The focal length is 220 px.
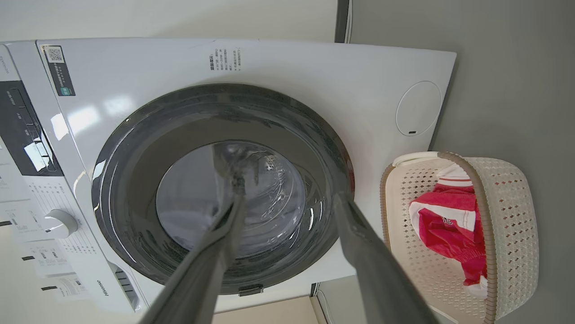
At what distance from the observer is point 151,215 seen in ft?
1.31

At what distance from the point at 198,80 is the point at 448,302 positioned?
60.5cm

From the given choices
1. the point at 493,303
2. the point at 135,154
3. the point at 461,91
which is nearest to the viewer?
the point at 493,303

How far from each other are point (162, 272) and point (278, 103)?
0.42 meters

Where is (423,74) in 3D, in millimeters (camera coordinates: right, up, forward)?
(249, 161, 392)

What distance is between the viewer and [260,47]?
1.052 ft

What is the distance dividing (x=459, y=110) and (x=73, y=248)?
0.84 m

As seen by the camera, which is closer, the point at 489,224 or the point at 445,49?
the point at 489,224

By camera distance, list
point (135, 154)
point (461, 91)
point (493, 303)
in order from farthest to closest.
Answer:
1. point (461, 91)
2. point (135, 154)
3. point (493, 303)

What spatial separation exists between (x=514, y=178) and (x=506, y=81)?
0.18 metres

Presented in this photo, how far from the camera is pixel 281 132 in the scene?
0.35 m

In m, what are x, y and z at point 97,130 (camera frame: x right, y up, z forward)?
(-0.296, 0.051, 0.334)

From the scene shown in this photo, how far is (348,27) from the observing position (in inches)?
24.67

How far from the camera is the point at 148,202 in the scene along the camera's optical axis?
386 millimetres

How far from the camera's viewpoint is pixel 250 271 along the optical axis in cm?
51.5

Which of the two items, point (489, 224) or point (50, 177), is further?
point (50, 177)

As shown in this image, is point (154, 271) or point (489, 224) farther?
point (154, 271)

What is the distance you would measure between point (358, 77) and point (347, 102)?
4.5 cm

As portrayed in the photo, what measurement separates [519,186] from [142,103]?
54.5 cm

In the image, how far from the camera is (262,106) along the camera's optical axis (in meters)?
0.32

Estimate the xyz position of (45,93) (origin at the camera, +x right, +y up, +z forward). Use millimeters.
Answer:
(-352, 102, 301)

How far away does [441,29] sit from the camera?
0.43 meters

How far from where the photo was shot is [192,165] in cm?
40.0
